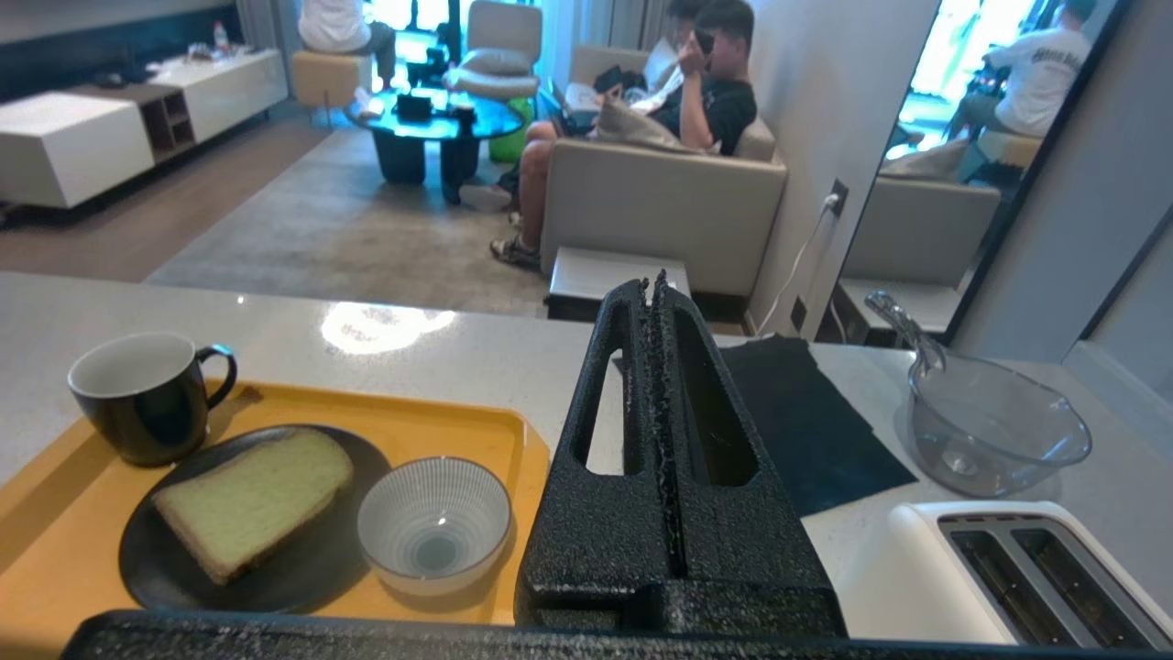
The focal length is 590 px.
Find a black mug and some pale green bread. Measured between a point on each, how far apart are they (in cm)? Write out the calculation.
Black mug: pixel (128, 368), depth ~ 52.5 cm
Pale green bread: pixel (234, 510), depth ~ 47.5 cm
Difference across the image ~ 16.9 cm
Depth difference = 52.5 - 47.5 = 5.0 cm
Distance = sqrt(difference across the image**2 + depth difference**2) = sqrt(16.9**2 + 5.0**2) = 17.6 cm
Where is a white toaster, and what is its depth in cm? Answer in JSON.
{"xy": [975, 571], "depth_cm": 33.9}
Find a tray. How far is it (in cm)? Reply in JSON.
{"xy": [71, 498], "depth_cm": 48.9}
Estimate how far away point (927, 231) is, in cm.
225.0
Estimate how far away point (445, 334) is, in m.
0.745
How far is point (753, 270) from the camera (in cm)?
235.0
